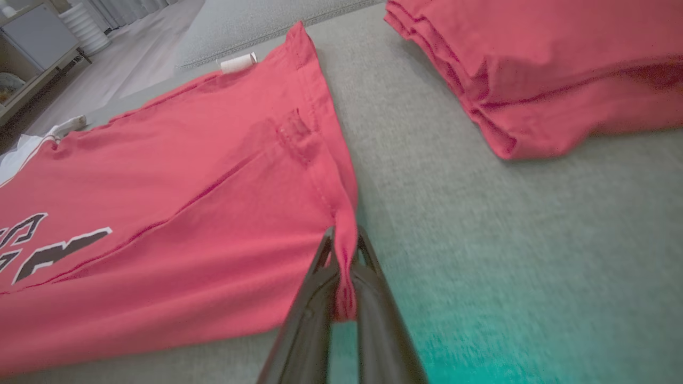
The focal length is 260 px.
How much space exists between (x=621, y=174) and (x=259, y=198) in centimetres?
15.5

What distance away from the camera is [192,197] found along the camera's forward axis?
13.9 centimetres

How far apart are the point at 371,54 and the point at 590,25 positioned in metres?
0.125

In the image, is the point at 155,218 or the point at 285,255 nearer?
the point at 285,255

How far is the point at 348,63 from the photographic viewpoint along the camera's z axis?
191mm

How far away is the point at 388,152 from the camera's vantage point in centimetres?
13.4

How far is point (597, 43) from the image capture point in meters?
0.104

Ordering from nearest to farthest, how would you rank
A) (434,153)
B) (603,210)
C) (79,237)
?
(603,210) < (434,153) < (79,237)

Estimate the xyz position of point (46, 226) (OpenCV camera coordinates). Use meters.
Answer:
(-0.200, 0.009, 0.169)

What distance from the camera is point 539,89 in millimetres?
112

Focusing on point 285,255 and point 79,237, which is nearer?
point 285,255

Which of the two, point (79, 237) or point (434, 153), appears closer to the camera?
point (434, 153)

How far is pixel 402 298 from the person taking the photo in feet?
0.320

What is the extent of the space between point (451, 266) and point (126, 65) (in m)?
2.552

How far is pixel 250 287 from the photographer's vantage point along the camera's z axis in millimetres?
107

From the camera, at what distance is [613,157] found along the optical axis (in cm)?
10.4

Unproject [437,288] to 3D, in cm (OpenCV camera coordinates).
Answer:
(3.5, 2.8, 9.6)

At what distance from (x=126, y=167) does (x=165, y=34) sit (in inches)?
102.21

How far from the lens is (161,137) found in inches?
7.58

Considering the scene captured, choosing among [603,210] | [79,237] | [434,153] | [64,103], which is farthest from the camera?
[64,103]

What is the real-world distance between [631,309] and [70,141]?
0.371 meters

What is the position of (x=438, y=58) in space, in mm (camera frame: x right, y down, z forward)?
(52, -83, 139)

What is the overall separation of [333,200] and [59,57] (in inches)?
119.00
